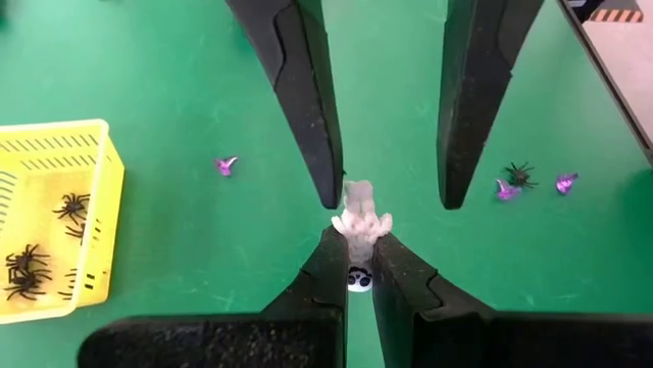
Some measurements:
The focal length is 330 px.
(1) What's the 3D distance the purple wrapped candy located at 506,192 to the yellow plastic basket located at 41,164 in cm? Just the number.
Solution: 43.5
